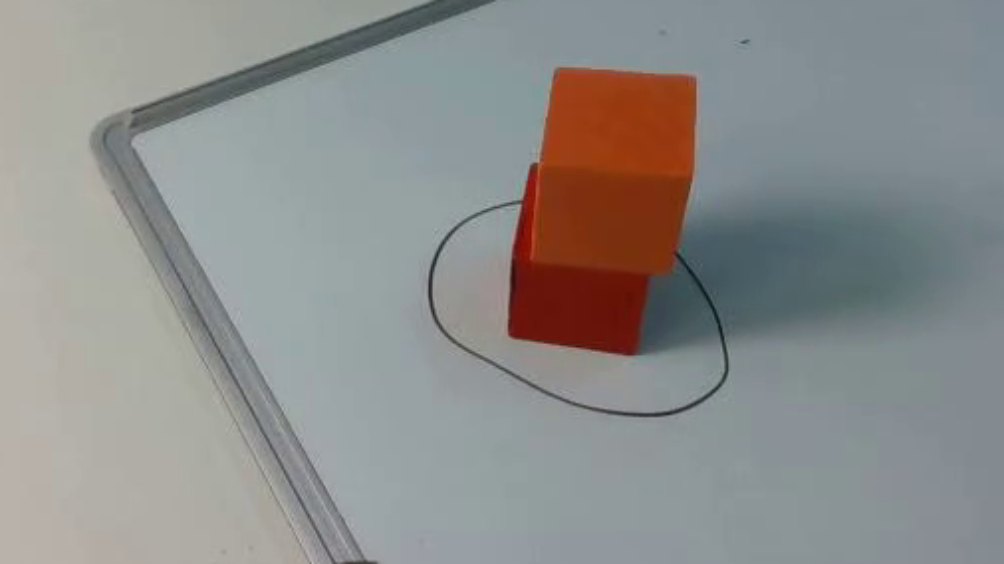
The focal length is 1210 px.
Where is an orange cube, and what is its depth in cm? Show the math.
Pixel: (618, 147)
Opposite edges: (607, 269), (625, 73)
Size in pixels = sqrt((625 - 607)^2 + (269 - 73)^2) = 197 px
Real size: about 6.8 cm
Distance = focal length * real size / size in pixels = 1210 * 6.8 / 197 = 41.8 cm
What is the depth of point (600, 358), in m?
0.47
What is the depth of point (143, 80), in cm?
61.2
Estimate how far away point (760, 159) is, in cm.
53.4
